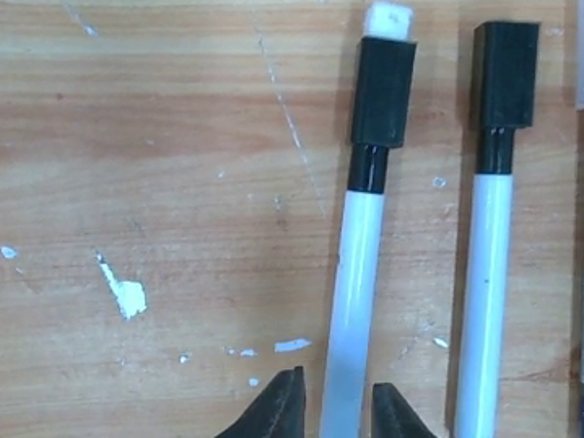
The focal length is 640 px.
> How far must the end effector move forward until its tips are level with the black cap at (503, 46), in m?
0.054 m
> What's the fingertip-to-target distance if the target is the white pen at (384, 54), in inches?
3.0 in
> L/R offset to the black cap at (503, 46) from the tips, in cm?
3.6 cm to the right
